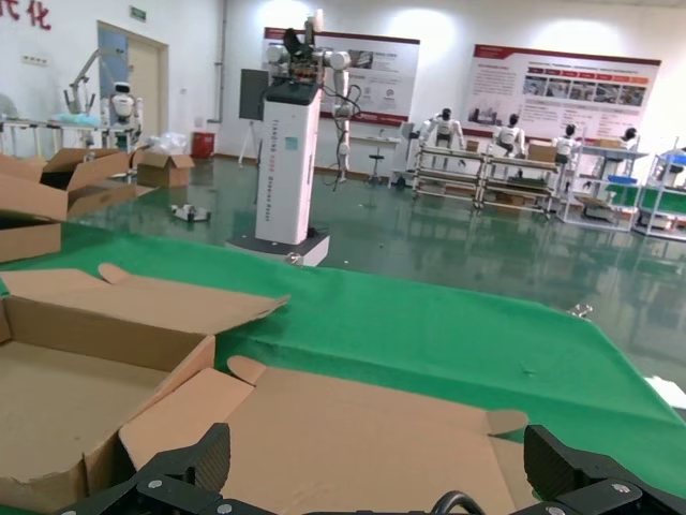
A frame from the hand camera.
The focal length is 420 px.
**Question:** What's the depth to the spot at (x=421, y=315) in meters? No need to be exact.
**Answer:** 0.7 metres

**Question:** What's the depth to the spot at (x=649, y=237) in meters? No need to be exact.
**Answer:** 5.5 metres

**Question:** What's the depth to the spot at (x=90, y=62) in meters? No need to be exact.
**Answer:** 4.9 metres

